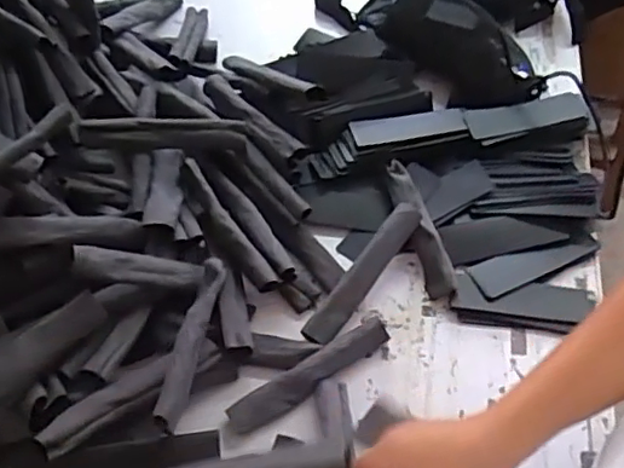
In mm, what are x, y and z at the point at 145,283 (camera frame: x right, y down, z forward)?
(-171, 52, 710)

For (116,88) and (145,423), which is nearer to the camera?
(145,423)

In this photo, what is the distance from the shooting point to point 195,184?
80.2 cm

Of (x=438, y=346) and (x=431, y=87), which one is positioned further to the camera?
(x=431, y=87)

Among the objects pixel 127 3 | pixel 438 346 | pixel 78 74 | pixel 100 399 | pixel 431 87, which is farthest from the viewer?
pixel 127 3

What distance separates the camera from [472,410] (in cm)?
68.8

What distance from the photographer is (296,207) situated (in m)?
0.806

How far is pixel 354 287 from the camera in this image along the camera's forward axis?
0.749 metres

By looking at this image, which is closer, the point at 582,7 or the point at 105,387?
the point at 105,387

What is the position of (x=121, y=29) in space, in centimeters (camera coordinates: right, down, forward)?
(-26.9, -28.8, 99.5)

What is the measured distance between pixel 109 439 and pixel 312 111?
0.469 m

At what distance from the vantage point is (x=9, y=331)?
0.690 metres

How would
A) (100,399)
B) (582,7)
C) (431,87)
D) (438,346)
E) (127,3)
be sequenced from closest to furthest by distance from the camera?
(100,399) < (438,346) < (431,87) < (127,3) < (582,7)

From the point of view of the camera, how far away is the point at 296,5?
1115mm

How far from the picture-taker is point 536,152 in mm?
854

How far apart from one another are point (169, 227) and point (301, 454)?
322mm

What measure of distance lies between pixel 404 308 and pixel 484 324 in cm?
9.0

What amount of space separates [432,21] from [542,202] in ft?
1.081

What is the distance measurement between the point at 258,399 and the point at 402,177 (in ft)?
1.050

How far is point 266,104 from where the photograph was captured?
2.904 ft

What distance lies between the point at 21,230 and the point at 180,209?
0.170 meters

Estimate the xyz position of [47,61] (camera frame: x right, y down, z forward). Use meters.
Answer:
(-0.294, -0.191, 0.782)

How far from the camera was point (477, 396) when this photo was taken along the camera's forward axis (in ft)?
2.289
